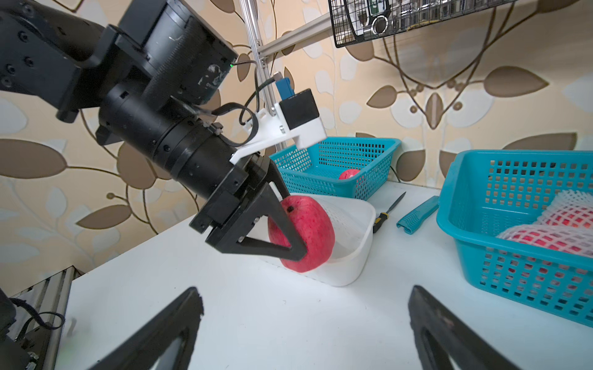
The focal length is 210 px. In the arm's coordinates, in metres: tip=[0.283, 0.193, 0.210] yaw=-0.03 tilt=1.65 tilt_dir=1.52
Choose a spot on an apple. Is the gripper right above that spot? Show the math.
Apple: pixel (315, 230)
Where the gripper would land: below the picture
Gap right in the picture: about 0.005 m
Gap up in the picture: about 0.113 m
Picture right, in the arm's axes = (cos(yaw), sin(yaw)) = (cos(-0.03), sin(-0.03)) = (1.000, -0.030)
Picture up, in the arm's axes = (-sin(yaw), cos(yaw)) = (0.030, 1.000)
Move = gap right * picture right + gap up * picture up = 0.005 * (1.000, -0.030) + 0.113 * (0.030, 1.000) = (0.008, 0.113) m
Target = tip + move = (0.283, 0.193) + (0.008, 0.113) = (0.291, 0.306) m
Distance to move = sqrt(0.008^2 + 0.113^2) = 0.113 m
Lined up (within 0.02 m)? 0.113 >= 0.02, so no
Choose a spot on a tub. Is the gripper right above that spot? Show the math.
Tub: pixel (350, 262)
Where the gripper would land: below the picture
Gap right in the picture: about 0.039 m
Gap up in the picture: about 0.168 m
Picture right, in the arm's axes = (cos(yaw), sin(yaw)) = (cos(-0.03), sin(-0.03)) = (1.000, -0.030)
Picture up, in the arm's axes = (-sin(yaw), cos(yaw)) = (0.030, 1.000)
Move = gap right * picture right + gap up * picture up = 0.039 * (1.000, -0.030) + 0.168 * (0.030, 1.000) = (0.044, 0.167) m
Target = tip + move = (0.283, 0.193) + (0.044, 0.167) = (0.327, 0.360) m
Distance to move = sqrt(0.044^2 + 0.167^2) = 0.173 m
Lined up (within 0.02 m)? 0.173 >= 0.02, so no
